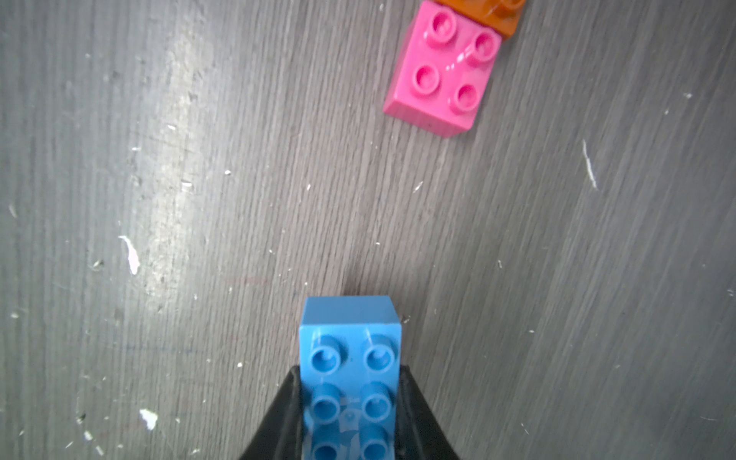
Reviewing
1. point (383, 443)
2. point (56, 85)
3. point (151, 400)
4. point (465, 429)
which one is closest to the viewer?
point (383, 443)

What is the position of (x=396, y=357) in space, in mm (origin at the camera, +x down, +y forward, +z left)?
(35, 76, -11)

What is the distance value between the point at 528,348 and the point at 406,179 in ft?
0.357

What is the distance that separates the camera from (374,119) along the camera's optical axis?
0.362ft

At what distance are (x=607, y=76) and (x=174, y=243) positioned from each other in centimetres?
20.5

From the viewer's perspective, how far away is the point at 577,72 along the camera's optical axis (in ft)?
0.380

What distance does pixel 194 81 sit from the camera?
0.101 m

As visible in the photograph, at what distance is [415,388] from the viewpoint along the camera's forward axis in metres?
0.076

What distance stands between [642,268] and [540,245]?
63mm

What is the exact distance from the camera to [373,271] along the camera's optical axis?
0.399ft

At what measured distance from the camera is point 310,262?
0.118 metres

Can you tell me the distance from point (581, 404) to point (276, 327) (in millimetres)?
177

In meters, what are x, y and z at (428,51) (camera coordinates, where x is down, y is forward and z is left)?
(-0.059, 0.090, -0.025)

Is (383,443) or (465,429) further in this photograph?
(465,429)

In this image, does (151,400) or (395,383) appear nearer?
(395,383)

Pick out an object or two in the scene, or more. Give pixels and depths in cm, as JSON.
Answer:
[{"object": "blue brick", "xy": [350, 314], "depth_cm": 7.9}, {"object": "pink brick", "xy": [441, 67], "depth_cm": 9.2}]

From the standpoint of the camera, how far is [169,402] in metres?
0.122

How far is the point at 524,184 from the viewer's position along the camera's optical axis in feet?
0.400
